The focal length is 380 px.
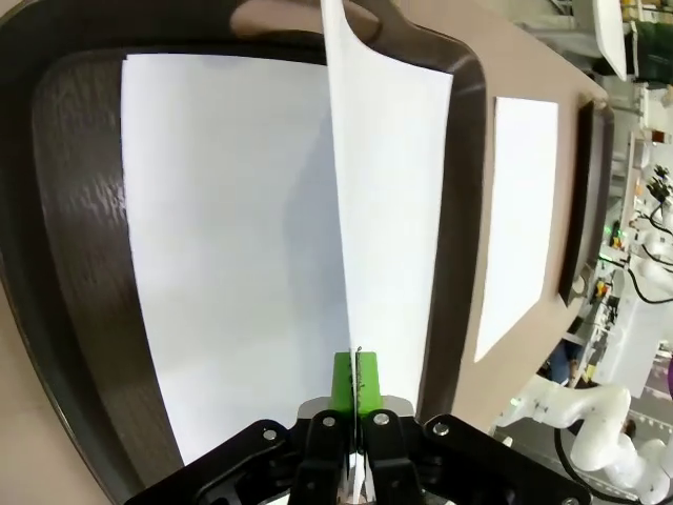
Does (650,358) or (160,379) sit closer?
(160,379)

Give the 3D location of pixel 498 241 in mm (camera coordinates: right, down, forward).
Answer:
(170, -30, 385)

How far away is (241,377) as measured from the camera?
0.645ft

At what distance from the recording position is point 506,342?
50.5 cm

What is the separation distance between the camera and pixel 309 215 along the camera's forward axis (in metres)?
0.199

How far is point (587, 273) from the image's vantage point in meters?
0.781

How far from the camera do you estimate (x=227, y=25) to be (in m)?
0.136

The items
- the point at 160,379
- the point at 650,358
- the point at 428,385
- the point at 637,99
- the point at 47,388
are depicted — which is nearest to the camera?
the point at 47,388

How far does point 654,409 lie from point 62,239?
538.7 centimetres

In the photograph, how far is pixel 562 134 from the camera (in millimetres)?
475

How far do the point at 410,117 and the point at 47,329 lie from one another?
230mm

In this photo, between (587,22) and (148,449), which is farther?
(587,22)

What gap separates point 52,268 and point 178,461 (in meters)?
0.127

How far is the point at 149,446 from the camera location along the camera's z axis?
0.546 feet

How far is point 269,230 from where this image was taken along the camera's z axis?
18.5 cm

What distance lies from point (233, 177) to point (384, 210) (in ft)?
0.345

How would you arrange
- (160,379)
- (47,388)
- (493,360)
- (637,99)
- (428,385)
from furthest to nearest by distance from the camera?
(637,99)
(493,360)
(428,385)
(160,379)
(47,388)

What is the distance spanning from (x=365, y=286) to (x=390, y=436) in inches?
6.08

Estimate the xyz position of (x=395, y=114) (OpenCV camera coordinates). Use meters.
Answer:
(0.033, -0.095, 0.219)

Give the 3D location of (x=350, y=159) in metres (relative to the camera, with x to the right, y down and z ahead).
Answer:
(0.005, -0.061, 0.204)

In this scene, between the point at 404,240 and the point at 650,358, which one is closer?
the point at 404,240

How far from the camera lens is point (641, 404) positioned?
133.80 inches

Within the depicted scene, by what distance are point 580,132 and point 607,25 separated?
0.631 metres
